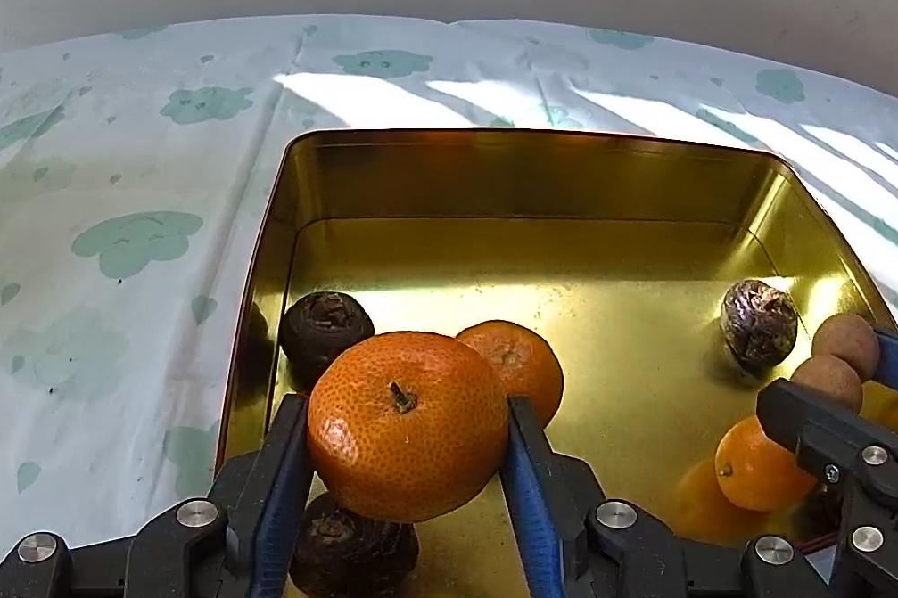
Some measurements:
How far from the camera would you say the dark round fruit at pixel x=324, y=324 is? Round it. Somewhere near 19 centimetres.
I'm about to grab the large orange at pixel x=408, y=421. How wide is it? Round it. Looks like 4 centimetres.
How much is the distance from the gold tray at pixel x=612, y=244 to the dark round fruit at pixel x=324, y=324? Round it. Best guess: 14 centimetres.
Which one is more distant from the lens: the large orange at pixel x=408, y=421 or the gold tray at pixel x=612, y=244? I'd go with the gold tray.
